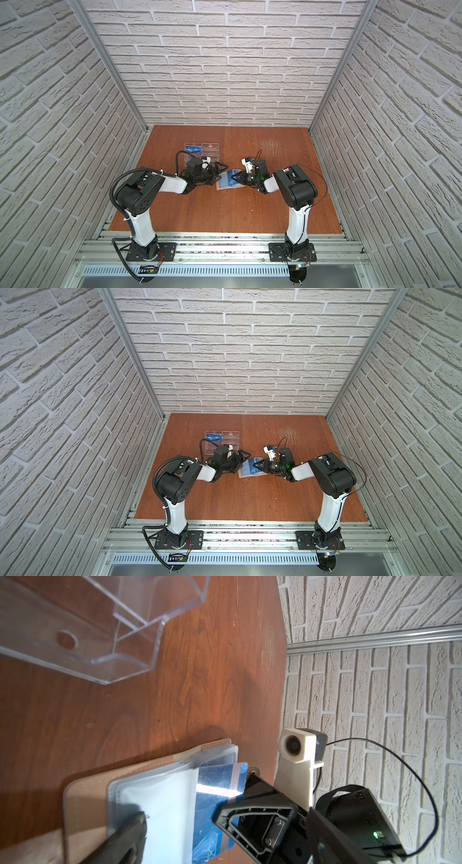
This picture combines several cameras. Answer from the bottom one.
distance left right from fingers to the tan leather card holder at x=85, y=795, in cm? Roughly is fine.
7 cm to the left
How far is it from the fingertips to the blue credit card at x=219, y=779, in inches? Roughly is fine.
Around 2 in
